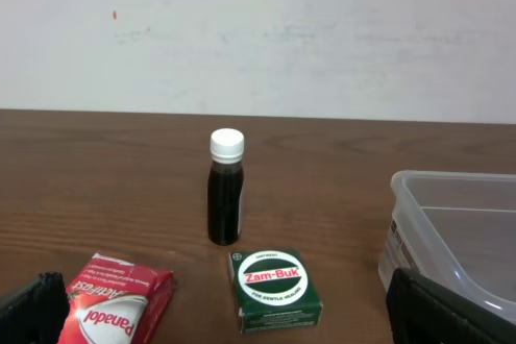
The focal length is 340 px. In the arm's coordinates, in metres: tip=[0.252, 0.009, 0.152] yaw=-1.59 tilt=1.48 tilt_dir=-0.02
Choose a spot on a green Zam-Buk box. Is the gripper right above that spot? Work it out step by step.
Green Zam-Buk box: pixel (277, 298)
Going straight down, the gripper lands: below the image
Error right in the image ≈ 0.051 m
Error up in the image ≈ 0.107 m
Image right, in the arm's axes = (cos(yaw), sin(yaw)) = (cos(-1.59), sin(-1.59)) = (-0.019, -1.000)
Image up, in the arm's axes = (-sin(yaw), cos(yaw)) = (1.000, -0.019)
Move = error right · image right + error up · image up = 0.051 · (-0.019, -1.000) + 0.107 · (1.000, -0.019) = (0.106, -0.053) m
Goal = tip + move = (0.252, 0.009) + (0.106, -0.053) = (0.358, -0.044) m
Distance to move = √(0.106² + (-0.053)²) = 0.119 m
Lined up (within 0.02 m)? 0.119 ≥ 0.02, so no
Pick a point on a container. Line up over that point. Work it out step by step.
Container: pixel (470, 230)
Going straight down, the gripper lands: below the image
Error right in the image ≈ 0.229 m
Error up in the image ≈ 0.162 m
Image right, in the arm's axes = (cos(yaw), sin(yaw)) = (cos(-1.59), sin(-1.59)) = (-0.019, -1.000)
Image up, in the arm's axes = (-sin(yaw), cos(yaw)) = (1.000, -0.019)
Move = error right · image right + error up · image up = 0.229 · (-0.019, -1.000) + 0.162 · (1.000, -0.019) = (0.158, -0.232) m
Goal = tip + move = (0.252, 0.009) + (0.158, -0.232) = (0.410, -0.223) m
Distance to move = √(0.158² + (-0.232)²) = 0.281 m
Already lined up (within 0.02 m)? 0.281 ≥ 0.02, so no
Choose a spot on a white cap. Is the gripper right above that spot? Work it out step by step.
White cap: pixel (227, 140)
Going straight down, the gripper lands: below the image
Error right in the image ≈ 0.010 m
Error up in the image ≈ 0.196 m
Image right, in the arm's axes = (cos(yaw), sin(yaw)) = (cos(-1.59), sin(-1.59)) = (-0.019, -1.000)
Image up, in the arm's axes = (-sin(yaw), cos(yaw)) = (1.000, -0.019)
Move = error right · image right + error up · image up = 0.010 · (-0.019, -1.000) + 0.196 · (1.000, -0.019) = (0.196, -0.014) m
Goal = tip + move = (0.252, 0.009) + (0.196, -0.014) = (0.448, -0.005) m
Distance to move = √(0.196² + (-0.014)²) = 0.196 m
Lined up (within 0.02 m)? 0.196 ≥ 0.02, so no
